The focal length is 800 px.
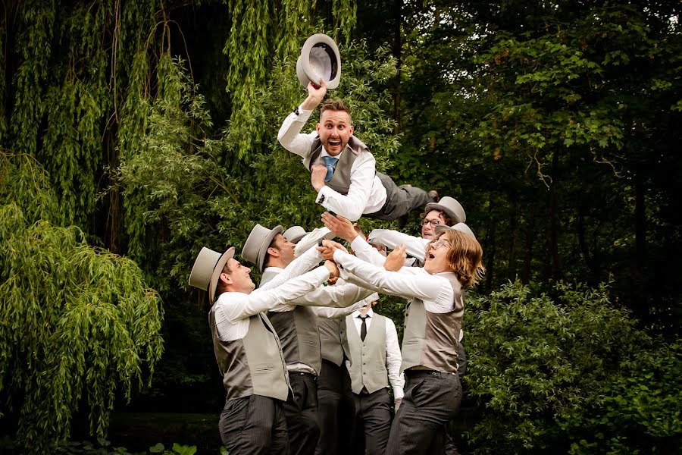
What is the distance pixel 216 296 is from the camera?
17.9ft

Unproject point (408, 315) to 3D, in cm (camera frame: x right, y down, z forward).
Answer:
(42, 54, 492)

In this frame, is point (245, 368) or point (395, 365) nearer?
point (245, 368)

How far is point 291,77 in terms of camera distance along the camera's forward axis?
373 inches

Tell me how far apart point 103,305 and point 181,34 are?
14.7ft

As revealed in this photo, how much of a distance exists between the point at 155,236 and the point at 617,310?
5.94 metres

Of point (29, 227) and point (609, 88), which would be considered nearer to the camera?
point (29, 227)

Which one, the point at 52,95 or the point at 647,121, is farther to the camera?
the point at 647,121

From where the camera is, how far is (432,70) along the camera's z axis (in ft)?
46.5

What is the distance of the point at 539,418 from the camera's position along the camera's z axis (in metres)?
9.38

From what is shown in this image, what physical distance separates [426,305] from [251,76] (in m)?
5.95

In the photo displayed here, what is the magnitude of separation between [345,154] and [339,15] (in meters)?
5.95

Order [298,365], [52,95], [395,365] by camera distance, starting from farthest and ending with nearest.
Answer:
[52,95]
[395,365]
[298,365]

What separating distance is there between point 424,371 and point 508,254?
14319 mm

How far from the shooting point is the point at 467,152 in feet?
45.1

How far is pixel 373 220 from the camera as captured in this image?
31.6 ft

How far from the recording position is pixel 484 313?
377 inches

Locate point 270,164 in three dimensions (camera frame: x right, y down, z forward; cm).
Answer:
(-86, -76, 980)

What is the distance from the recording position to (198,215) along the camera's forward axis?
33.0 feet

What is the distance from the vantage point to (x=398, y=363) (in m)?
7.36

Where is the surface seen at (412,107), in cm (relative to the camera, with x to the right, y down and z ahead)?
(128, -215, 1434)

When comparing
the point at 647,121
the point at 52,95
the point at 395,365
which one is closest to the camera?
the point at 395,365

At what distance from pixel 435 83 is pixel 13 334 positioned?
8753 mm
